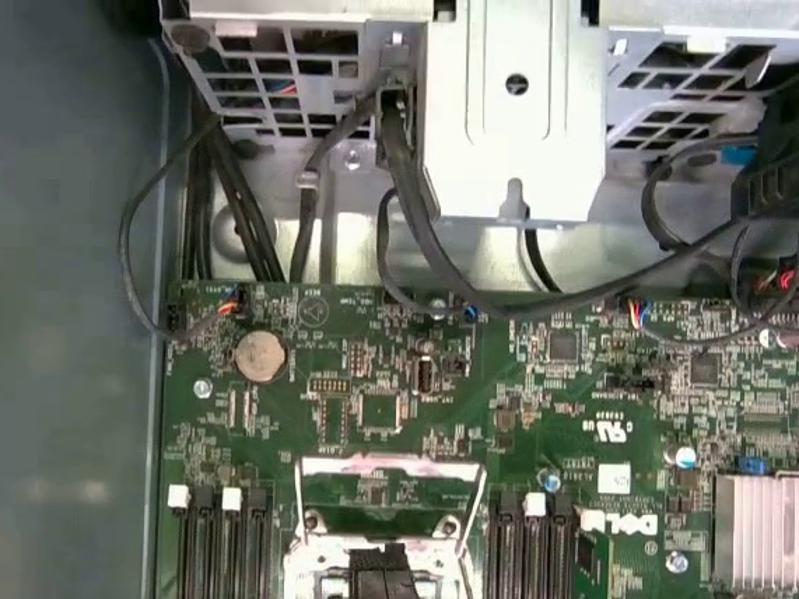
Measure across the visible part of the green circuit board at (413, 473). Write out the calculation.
Actual size ≈ 22.5 cm
Opposite edges: (161, 464), (713, 485)
Size in the image = √((713 - 161)² + (485 - 464)²) = 552 px
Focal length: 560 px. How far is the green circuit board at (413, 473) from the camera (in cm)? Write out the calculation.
Depth = focal length · actual size / size in the image = 560 · 22.5 / 552 = 22.8 cm
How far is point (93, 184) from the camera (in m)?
0.168
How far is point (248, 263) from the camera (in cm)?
24.5
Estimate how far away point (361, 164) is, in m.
0.241
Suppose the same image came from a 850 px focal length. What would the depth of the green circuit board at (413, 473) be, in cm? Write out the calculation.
Depth = focal length · actual size / size in the image = 850 · 22.5 / 552 = 34.6 cm
